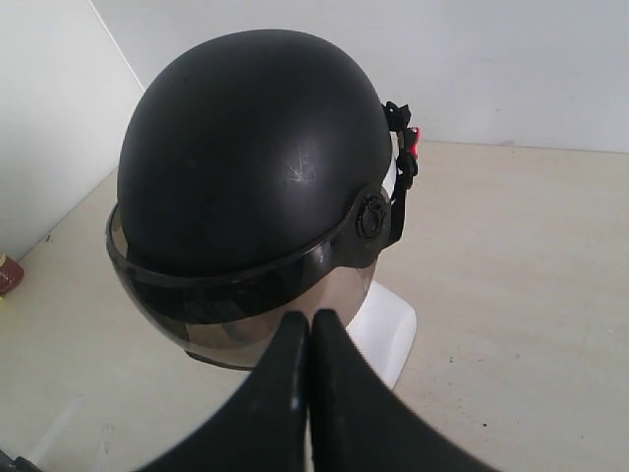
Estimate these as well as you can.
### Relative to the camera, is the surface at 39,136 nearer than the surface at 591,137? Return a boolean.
false

